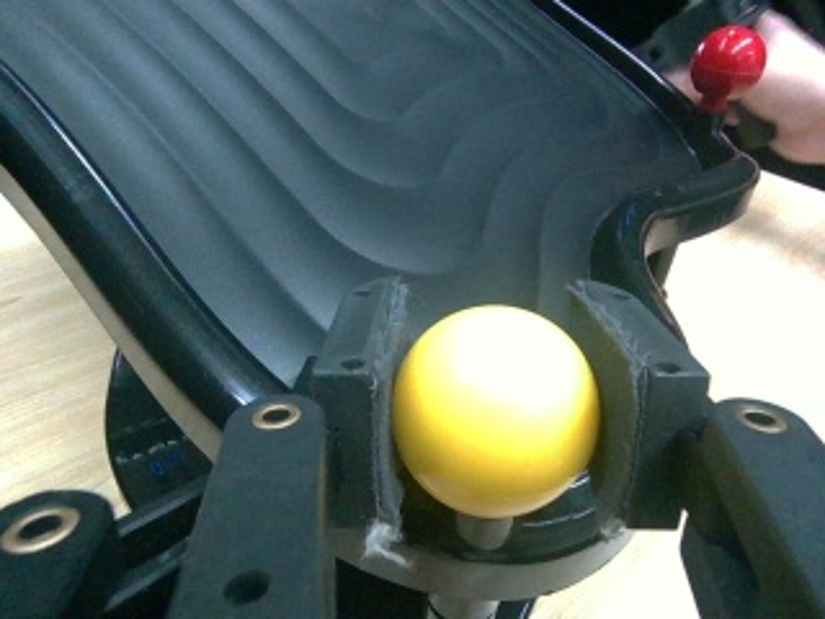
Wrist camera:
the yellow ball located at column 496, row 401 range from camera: 0.077 meters.
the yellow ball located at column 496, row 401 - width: 0.030 meters.
